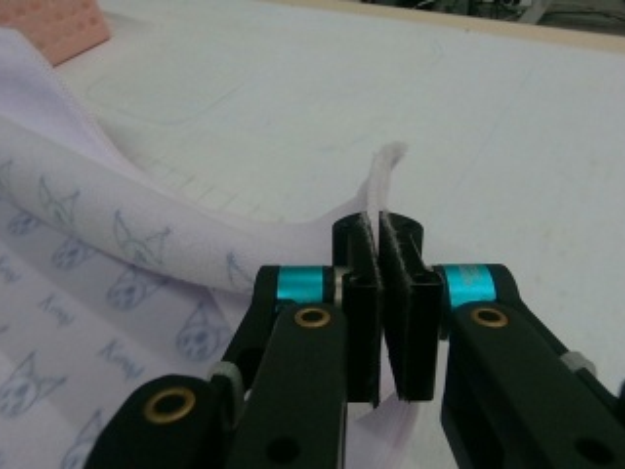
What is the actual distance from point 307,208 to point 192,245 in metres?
0.08

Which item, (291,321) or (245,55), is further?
(245,55)

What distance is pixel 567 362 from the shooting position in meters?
0.06

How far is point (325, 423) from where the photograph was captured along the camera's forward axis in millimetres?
49

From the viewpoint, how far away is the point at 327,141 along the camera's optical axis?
0.29m

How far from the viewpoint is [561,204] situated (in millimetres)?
221

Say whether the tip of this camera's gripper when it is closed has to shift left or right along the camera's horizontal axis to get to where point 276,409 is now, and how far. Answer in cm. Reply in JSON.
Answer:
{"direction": "left", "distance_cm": 1.8}

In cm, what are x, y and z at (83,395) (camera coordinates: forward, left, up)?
(19.0, 10.1, -7.1)

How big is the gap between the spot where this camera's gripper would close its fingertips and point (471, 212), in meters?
0.14

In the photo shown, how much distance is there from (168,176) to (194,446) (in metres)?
0.26

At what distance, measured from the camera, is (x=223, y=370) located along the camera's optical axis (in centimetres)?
6.6

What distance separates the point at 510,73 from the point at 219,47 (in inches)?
10.60

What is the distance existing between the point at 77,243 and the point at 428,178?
212mm

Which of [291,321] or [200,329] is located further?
[200,329]

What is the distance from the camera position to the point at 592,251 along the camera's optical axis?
19.9cm

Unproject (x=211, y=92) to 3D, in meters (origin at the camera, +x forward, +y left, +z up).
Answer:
(0.359, 0.084, 0.119)

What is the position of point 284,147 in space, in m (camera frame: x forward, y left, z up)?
(0.291, 0.019, 0.059)

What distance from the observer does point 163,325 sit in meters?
0.21

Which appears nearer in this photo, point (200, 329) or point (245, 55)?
point (200, 329)

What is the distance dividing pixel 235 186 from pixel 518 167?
0.17 m

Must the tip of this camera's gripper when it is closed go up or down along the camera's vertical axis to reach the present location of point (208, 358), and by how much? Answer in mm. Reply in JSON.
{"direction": "down", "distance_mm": 49}

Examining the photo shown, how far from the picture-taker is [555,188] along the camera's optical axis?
0.23 metres

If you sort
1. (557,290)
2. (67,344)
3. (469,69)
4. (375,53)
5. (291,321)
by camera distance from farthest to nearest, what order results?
(375,53), (469,69), (67,344), (557,290), (291,321)

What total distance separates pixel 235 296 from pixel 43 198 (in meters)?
0.11

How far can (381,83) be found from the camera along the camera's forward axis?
32.9 cm

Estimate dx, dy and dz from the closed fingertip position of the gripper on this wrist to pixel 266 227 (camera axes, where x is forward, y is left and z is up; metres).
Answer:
(0.125, 0.038, 0.010)

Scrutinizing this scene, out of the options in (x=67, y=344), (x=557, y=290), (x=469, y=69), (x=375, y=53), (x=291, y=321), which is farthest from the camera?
(x=375, y=53)
